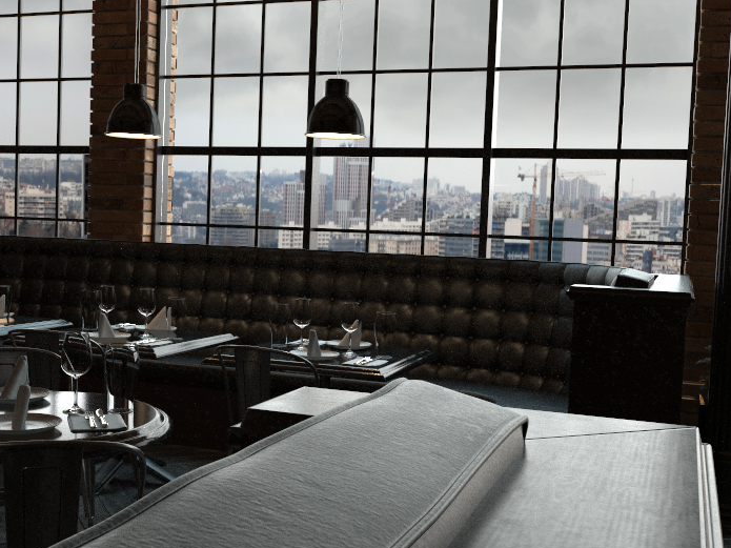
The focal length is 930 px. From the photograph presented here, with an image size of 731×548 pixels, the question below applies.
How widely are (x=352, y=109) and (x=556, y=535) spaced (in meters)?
3.81

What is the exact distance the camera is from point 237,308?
236 inches

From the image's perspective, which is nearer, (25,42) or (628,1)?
(628,1)

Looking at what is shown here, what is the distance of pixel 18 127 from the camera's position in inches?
286

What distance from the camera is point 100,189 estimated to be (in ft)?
22.3

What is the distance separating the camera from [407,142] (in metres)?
6.25

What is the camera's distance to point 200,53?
6.73 meters

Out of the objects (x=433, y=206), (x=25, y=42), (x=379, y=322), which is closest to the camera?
(x=379, y=322)

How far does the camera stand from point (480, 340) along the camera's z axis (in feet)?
18.0

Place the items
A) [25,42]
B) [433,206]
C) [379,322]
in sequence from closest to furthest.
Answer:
[379,322], [433,206], [25,42]

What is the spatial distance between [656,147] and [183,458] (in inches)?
133

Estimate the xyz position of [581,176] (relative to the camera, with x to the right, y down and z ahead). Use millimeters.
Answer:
(1350, -613, 5899)

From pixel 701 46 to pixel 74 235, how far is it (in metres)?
4.61

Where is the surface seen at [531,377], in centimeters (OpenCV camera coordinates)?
(93, 58, 526)

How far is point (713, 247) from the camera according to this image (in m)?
5.47

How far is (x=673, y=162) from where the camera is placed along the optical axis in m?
5.72

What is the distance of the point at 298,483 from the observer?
0.54m

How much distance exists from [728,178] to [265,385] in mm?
2374

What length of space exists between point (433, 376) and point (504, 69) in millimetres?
2031

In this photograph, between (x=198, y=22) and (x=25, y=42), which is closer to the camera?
(x=198, y=22)

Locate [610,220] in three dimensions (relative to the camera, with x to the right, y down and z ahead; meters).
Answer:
(1.52, -0.33, 5.85)

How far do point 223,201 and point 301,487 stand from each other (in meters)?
6.28

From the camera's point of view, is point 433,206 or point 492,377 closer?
point 492,377
